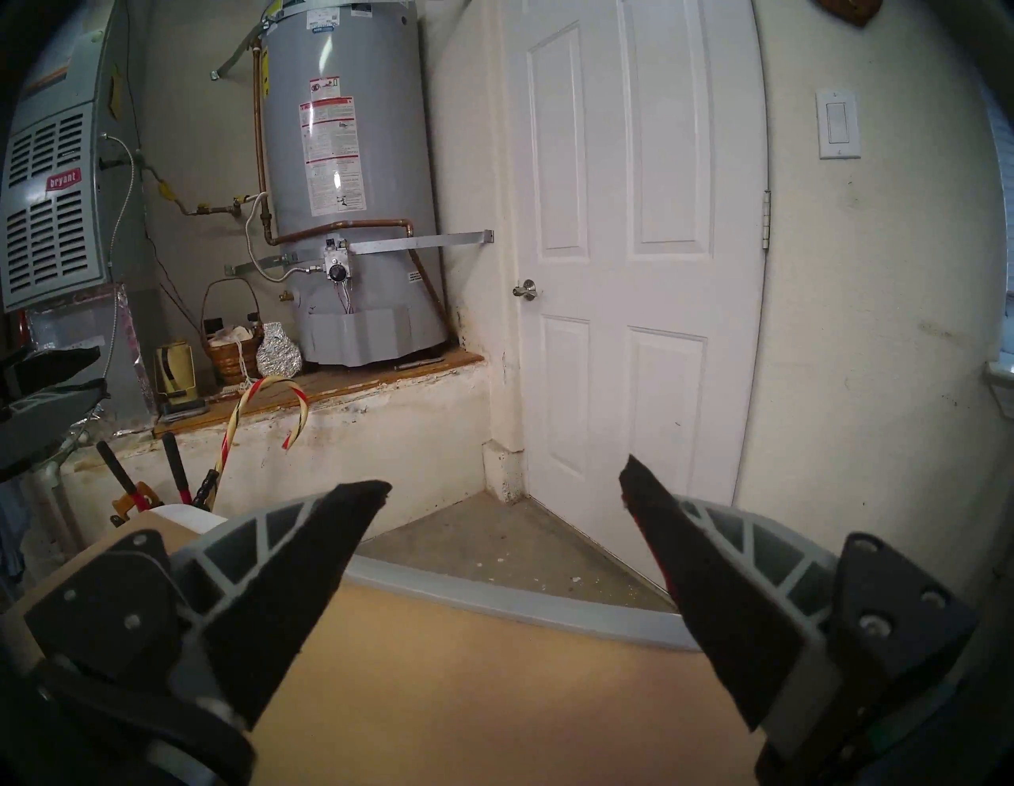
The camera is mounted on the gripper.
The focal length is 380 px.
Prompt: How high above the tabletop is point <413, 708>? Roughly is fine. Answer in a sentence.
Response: Point <413, 708> is 0 cm above the tabletop.

